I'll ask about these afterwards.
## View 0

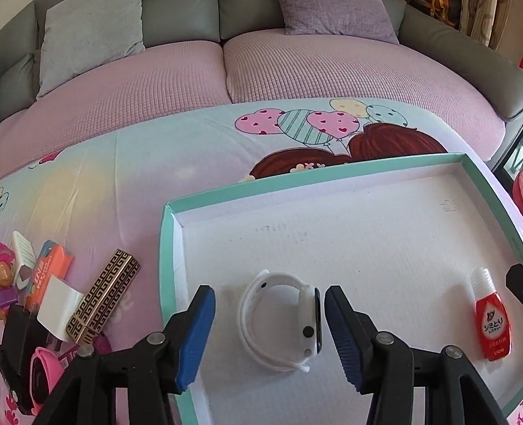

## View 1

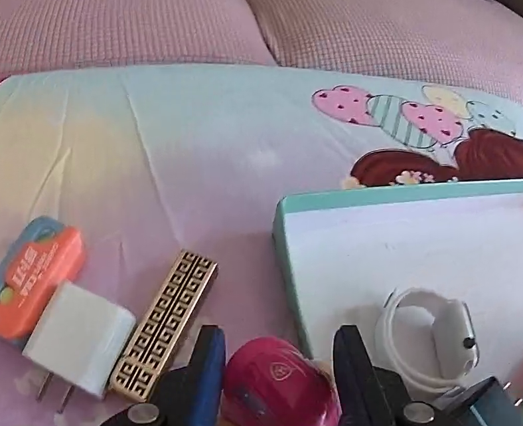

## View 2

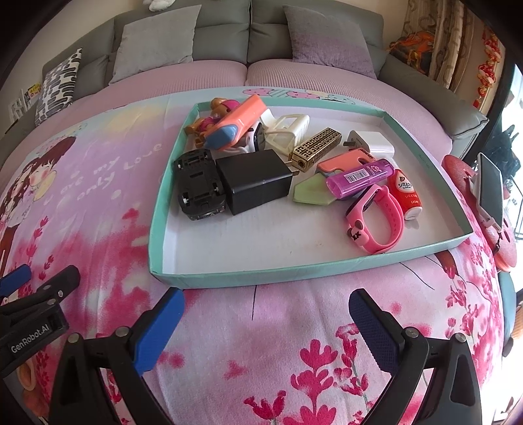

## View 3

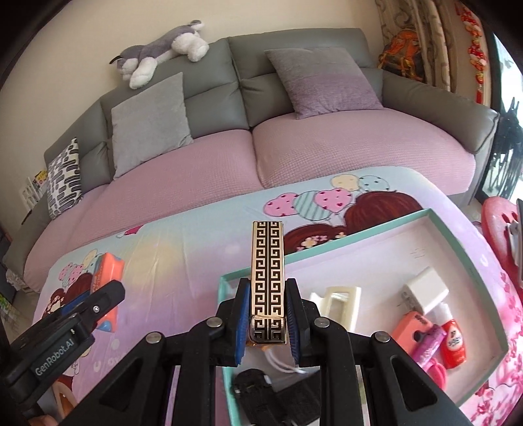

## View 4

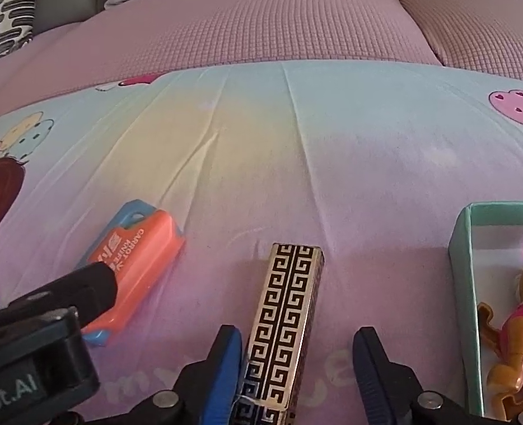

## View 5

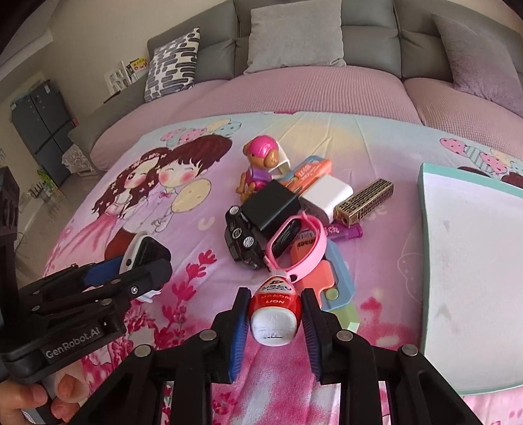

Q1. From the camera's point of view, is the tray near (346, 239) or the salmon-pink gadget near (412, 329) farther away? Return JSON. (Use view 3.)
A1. {"value": "tray"}

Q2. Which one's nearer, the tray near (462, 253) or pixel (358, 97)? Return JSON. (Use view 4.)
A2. {"value": "tray near (462, 253)"}

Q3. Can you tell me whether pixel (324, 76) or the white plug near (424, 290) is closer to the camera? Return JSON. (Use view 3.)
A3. {"value": "white plug near (424, 290)"}

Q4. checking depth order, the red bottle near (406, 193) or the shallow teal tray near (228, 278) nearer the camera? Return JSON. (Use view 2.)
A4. {"value": "shallow teal tray"}

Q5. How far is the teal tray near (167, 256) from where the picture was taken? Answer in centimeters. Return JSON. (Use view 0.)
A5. {"value_cm": 14.6}

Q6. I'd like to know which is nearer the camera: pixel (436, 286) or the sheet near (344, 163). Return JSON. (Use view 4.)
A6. {"value": "pixel (436, 286)"}

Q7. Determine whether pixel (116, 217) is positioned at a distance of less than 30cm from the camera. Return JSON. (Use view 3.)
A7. {"value": false}

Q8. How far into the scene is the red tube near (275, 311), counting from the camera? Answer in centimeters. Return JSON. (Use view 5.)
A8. {"value_cm": 9.0}

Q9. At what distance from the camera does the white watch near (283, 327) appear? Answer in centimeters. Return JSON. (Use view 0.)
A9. {"value_cm": 14.0}

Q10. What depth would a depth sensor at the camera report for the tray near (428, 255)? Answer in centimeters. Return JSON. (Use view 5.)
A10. {"value_cm": 13.7}

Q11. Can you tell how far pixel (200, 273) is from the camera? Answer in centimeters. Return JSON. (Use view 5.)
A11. {"value_cm": 21.3}

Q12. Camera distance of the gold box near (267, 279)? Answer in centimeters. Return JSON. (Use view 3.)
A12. {"value_cm": 11.4}

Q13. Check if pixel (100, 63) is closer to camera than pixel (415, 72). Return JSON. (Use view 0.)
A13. {"value": false}

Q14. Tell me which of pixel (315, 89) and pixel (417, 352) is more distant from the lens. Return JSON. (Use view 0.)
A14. {"value": "pixel (315, 89)"}

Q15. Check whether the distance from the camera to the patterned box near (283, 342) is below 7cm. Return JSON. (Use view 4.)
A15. {"value": false}

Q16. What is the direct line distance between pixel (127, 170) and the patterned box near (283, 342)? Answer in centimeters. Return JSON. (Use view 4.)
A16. {"value_cm": 14.9}

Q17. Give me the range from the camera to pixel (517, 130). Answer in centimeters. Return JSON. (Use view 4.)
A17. {"value_cm": 17.7}

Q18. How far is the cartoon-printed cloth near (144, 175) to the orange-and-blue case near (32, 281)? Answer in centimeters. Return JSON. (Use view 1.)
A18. {"value_cm": 10.1}

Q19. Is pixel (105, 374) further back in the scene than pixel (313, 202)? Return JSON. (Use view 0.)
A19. {"value": false}

